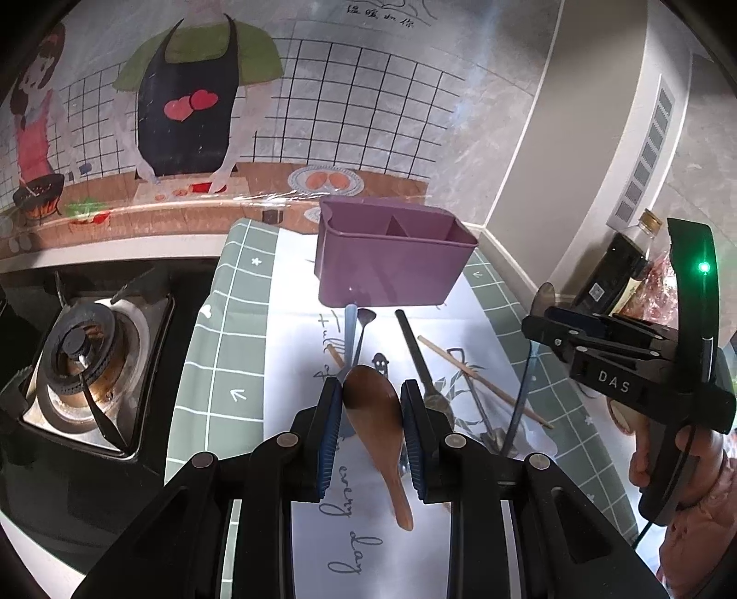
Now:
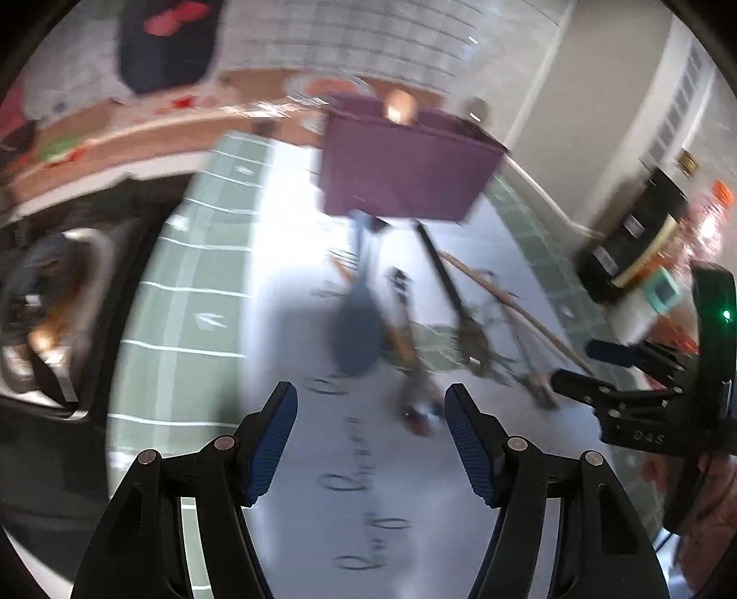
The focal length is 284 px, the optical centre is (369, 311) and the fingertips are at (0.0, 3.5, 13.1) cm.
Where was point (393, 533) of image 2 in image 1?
[371, 547]
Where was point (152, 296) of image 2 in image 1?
[189, 373]
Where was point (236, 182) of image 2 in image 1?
[251, 273]
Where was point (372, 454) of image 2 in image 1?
[357, 491]
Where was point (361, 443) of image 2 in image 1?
[349, 483]
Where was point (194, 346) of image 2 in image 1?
[222, 412]
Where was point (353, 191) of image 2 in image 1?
[346, 289]
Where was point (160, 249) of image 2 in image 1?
[196, 334]
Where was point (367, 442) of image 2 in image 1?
[353, 483]
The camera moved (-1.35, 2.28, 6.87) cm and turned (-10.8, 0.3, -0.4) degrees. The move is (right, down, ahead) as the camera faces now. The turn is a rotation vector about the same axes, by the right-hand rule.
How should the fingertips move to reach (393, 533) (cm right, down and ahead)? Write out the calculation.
In image 1: (371, 547)
Lens distortion: too large to triangulate
Estimated depth ≈ 11.9 cm
Right of the camera ≈ 1.3 cm
Down from the camera ≈ 12.0 cm
From the fingertips = (right, down, depth) − fingertips = (1.3, 12.0, 11.9) − (0.0, 3.5, 13.1) = (1.3, 8.5, -1.2) cm
Would closing now pinch that exact spot? no
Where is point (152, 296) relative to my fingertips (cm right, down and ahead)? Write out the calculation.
In image 1: (189, 373)
Lens distortion: too large to triangulate
Estimated depth ≈ 15.1 cm
Right of the camera ≈ -14.8 cm
Down from the camera ≈ -1.0 cm
From the fingertips = (right, down, depth) − fingertips = (-14.8, -1.0, 15.1) − (0.0, 3.5, 13.1) = (-14.8, -4.5, 2.0) cm
Would closing now pinch that exact spot? no
